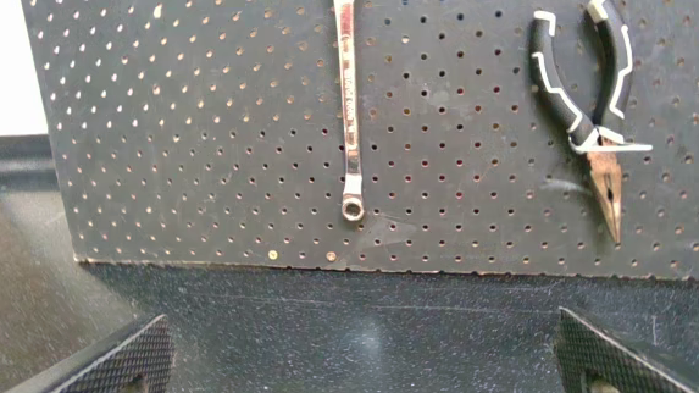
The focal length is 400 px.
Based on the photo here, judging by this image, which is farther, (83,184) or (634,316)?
(83,184)

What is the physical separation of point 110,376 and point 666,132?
0.338 meters

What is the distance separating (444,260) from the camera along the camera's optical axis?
0.325 meters

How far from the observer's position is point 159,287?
34.6 centimetres

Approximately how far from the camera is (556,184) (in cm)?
29.3

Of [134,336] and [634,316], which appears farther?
[634,316]

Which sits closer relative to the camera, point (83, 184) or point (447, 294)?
point (447, 294)

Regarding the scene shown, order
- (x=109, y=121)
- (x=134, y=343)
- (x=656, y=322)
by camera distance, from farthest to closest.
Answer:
1. (x=109, y=121)
2. (x=656, y=322)
3. (x=134, y=343)

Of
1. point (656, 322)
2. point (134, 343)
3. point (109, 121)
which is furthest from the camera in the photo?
point (109, 121)

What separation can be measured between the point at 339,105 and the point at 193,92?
0.123 meters

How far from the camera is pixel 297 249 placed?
1.136 feet

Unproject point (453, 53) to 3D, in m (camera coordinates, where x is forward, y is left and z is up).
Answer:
(0.280, -0.075, 0.103)

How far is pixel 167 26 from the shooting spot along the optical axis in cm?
31.1

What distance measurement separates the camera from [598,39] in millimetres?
261

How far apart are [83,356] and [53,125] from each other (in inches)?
14.44

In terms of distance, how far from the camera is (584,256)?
305mm

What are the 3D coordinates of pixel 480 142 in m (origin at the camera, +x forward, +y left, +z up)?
(0.295, -0.098, 0.041)

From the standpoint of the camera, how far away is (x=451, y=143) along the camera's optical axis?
0.979ft

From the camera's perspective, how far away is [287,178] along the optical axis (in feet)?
1.082

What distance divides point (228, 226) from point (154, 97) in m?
0.126

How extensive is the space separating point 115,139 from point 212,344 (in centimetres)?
20.0

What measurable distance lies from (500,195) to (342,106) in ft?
0.460

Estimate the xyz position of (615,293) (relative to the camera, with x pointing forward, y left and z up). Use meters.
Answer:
(0.290, -0.197, -0.072)
